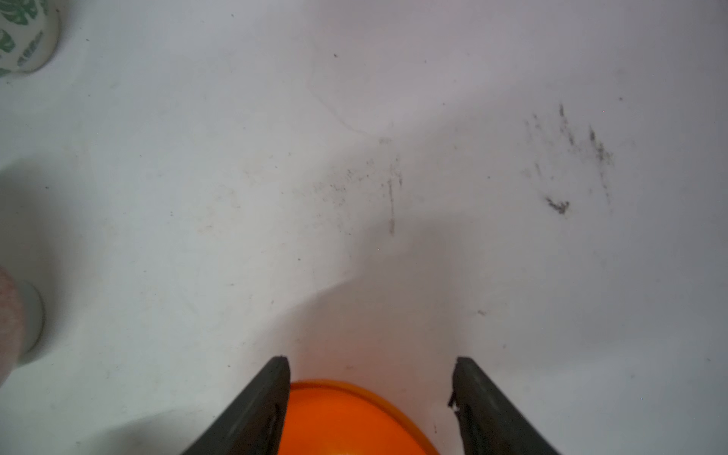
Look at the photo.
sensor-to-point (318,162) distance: 14.2 cm
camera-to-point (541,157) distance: 12.4 cm
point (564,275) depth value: 12.0 cm
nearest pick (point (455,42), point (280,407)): point (280,407)
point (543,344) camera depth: 12.0 cm
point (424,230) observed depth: 13.1 cm
